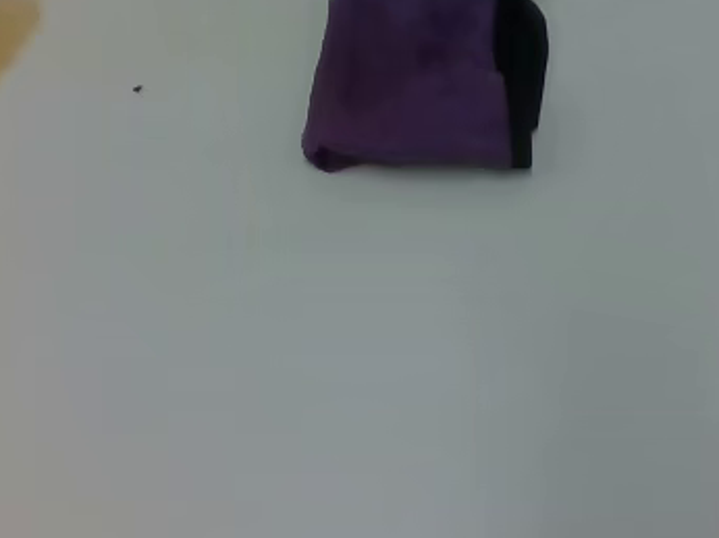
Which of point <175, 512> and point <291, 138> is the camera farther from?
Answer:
point <291, 138>
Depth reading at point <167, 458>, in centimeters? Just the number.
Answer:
50.4
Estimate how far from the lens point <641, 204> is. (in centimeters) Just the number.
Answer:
54.7
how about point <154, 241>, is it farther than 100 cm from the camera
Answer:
No
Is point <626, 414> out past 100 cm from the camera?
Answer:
No
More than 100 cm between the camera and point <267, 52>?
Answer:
No
